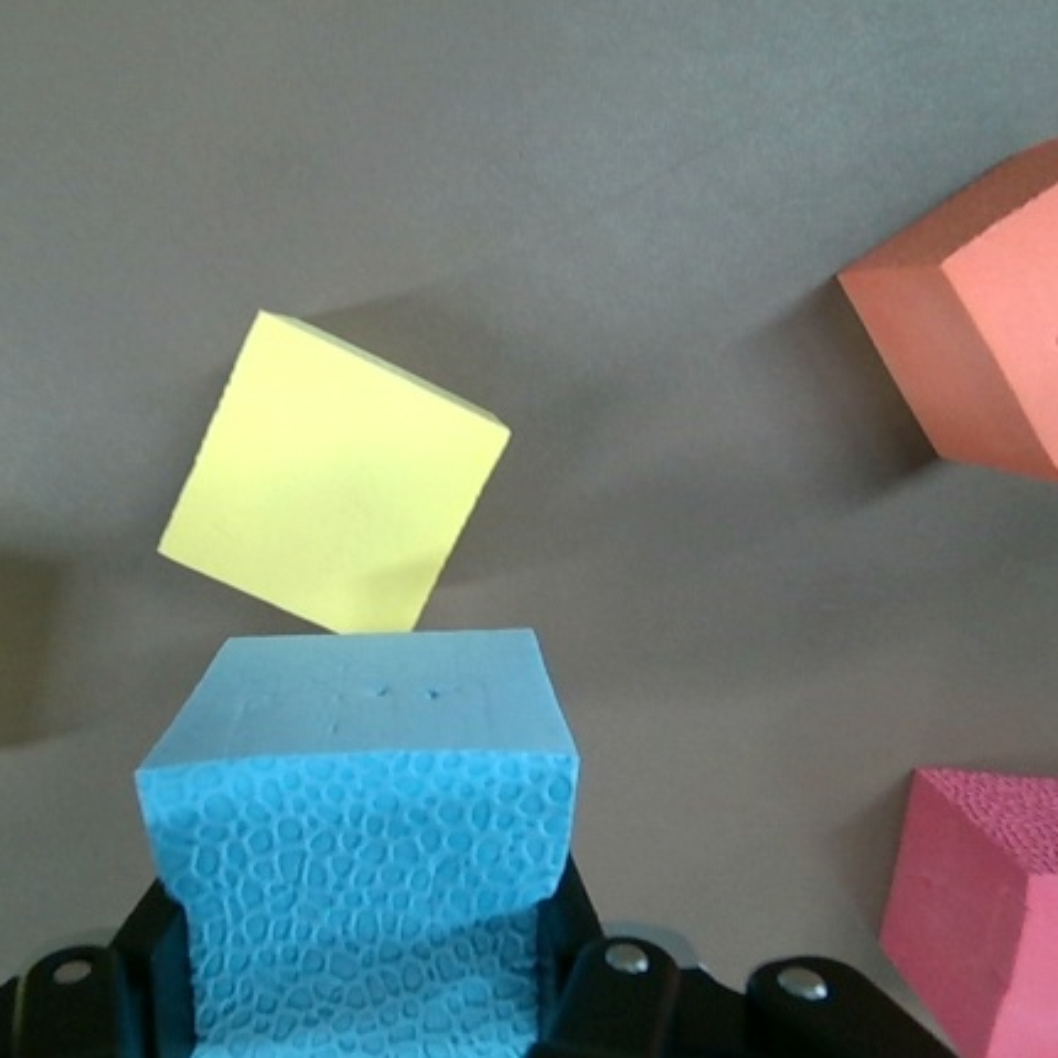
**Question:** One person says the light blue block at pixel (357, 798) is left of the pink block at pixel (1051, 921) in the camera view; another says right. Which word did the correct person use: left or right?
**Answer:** left

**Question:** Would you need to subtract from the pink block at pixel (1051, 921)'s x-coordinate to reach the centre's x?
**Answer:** yes

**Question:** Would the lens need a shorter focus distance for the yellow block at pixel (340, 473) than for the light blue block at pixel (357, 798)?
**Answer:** no

